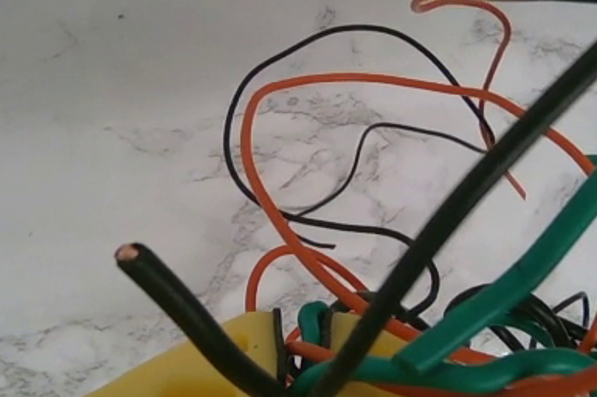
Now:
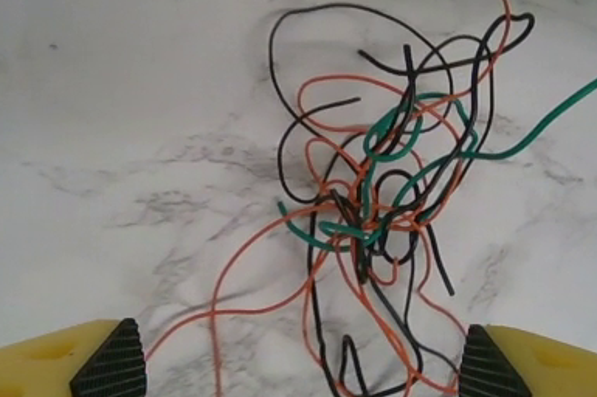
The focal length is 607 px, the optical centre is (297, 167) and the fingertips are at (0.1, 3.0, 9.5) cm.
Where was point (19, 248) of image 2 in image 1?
[108, 206]
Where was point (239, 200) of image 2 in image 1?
[307, 148]
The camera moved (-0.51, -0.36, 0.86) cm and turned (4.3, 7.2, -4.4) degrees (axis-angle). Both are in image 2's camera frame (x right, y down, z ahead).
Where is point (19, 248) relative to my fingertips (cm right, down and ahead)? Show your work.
In image 1: (108, 206)
Lens distortion: small, but there's too little parallax to triangulate reliably
Depth ≈ 24.1 cm
Right of the camera ≈ -11.2 cm
Down from the camera ≈ 3.2 cm
Offset = (right, down, depth) − fingertips = (-11.2, 3.2, 24.1) − (0.1, 3.0, 9.5) = (-11.3, 0.2, 14.6) cm
If I closed now, would that point be between the fingertips? no
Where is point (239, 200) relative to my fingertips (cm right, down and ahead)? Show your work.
In image 1: (307, 148)
Lens distortion: small
Corrected for the turn = (307, 148) rotated by (-4.3, -7.2, 4.4) degrees = (230, 191)
Disparity in x = 230 − 239 = -9 px, too small to triangulate
Depth ≈ 27.8 cm
Right of the camera = (x − centre x) × depth / focal length = (239 − 297) × 27.8 / 607 = -2.7 cm
Down from the camera = (y − centre y) × depth / focal length = (200 − 167) × 27.8 / 607 = 1.5 cm
Offset = (right, down, depth) − fingertips = (-2.7, 1.5, 27.8) − (0.1, 3.0, 9.5) = (-2.8, -1.5, 18.3) cm
If I closed now, would that point be between the fingertips? no
